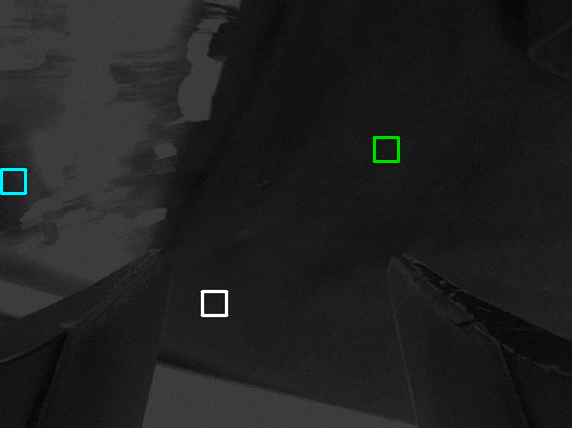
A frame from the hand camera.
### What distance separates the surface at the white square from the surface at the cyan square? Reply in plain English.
The straight-line distance between the surface at the white square and the surface at the cyan square is 0.080m.

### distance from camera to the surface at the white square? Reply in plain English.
The distance from the camera to the surface at the white square is 0.187m.

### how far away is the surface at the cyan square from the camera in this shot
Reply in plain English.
The camera is separated from the surface at the cyan square by 0.160m.

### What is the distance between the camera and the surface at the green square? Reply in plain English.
The camera is separated from the surface at the green square by 0.155m.

